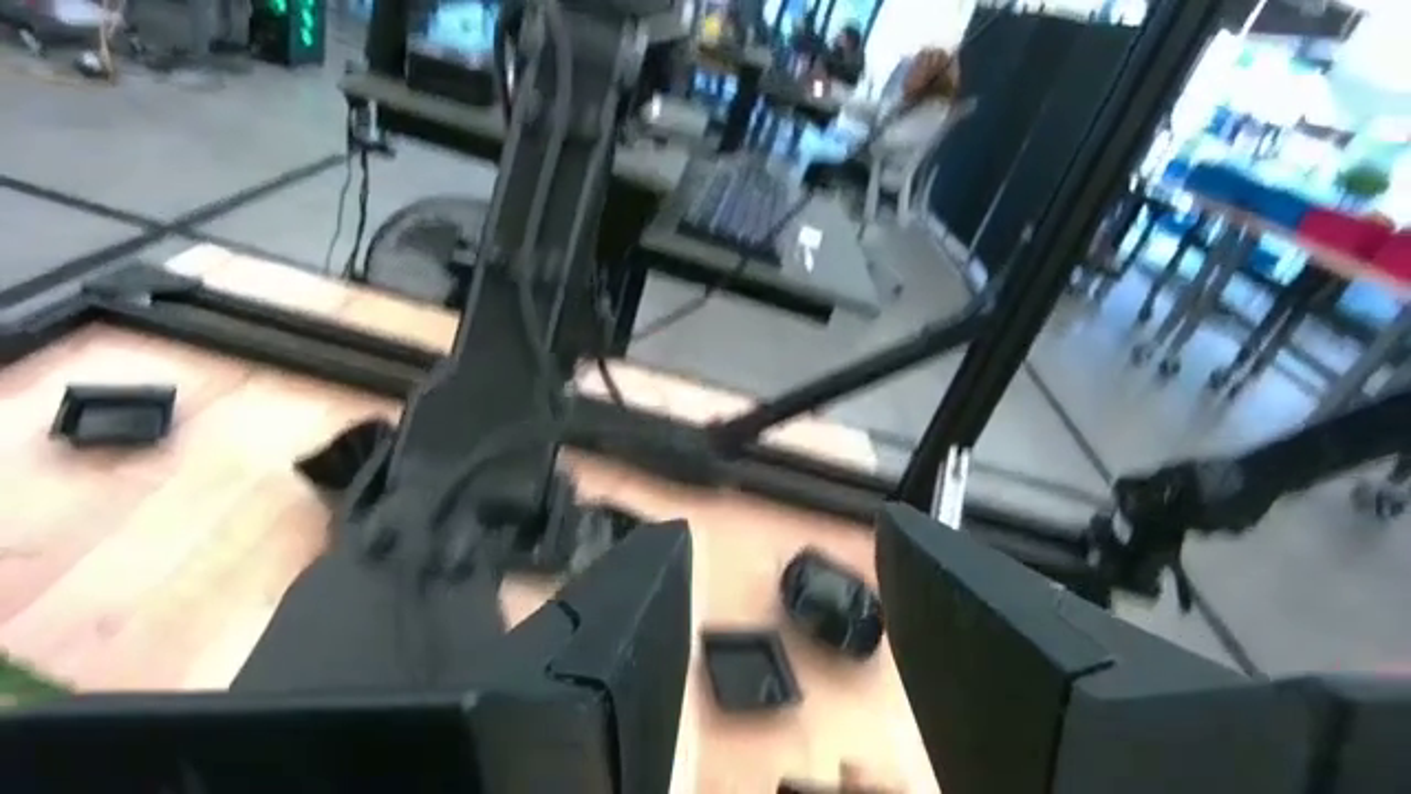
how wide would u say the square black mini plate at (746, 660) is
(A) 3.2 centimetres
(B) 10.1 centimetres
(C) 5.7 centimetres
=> (C) 5.7 centimetres
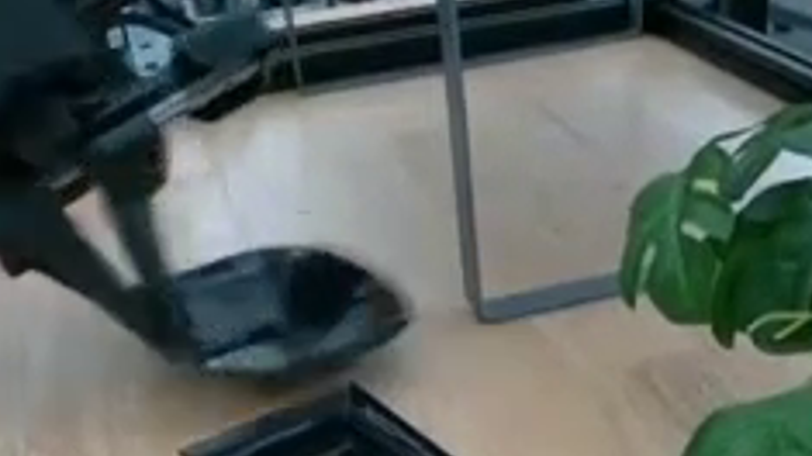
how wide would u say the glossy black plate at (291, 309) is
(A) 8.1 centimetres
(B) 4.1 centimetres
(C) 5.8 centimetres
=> (A) 8.1 centimetres
